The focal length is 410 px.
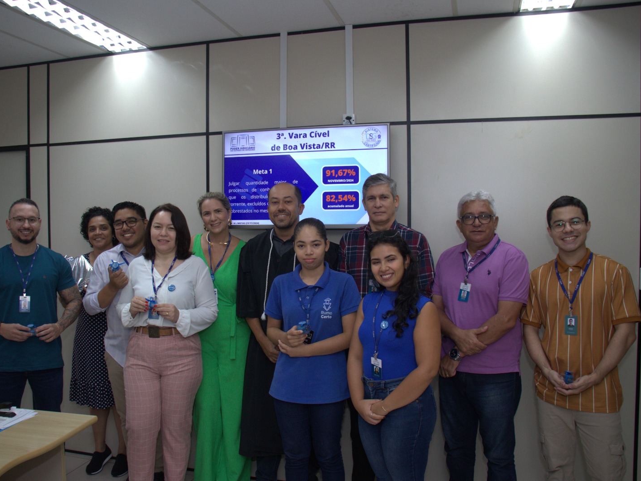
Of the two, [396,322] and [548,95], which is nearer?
[396,322]

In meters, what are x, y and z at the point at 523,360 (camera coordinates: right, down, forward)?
(1.35, 0.80, 2.79)

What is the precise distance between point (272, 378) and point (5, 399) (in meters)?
1.73

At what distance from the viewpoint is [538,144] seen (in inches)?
110

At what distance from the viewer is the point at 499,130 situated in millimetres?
2843

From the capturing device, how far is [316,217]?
301 cm

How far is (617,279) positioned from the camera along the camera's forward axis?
2193 millimetres

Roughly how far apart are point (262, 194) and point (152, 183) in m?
1.01

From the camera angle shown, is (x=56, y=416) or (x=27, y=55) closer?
(x=56, y=416)

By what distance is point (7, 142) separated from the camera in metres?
3.69

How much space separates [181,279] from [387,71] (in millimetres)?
2010

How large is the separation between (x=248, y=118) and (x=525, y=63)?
1.98 m

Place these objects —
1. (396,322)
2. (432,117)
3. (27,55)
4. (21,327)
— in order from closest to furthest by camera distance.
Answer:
(396,322), (21,327), (432,117), (27,55)

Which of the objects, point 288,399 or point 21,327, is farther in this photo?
point 21,327

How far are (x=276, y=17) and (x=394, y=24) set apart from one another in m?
0.83

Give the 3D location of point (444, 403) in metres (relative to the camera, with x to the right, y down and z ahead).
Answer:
(0.73, 0.97, 2.48)

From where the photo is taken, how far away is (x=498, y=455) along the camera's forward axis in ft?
7.38

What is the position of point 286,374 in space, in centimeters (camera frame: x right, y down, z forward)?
(-18, 69, 212)

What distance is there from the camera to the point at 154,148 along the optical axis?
3379 millimetres

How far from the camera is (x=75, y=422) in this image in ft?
6.06

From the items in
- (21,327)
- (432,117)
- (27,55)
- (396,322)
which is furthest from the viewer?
(27,55)

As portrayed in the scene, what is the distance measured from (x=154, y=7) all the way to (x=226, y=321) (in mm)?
2131

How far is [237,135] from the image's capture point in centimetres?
313
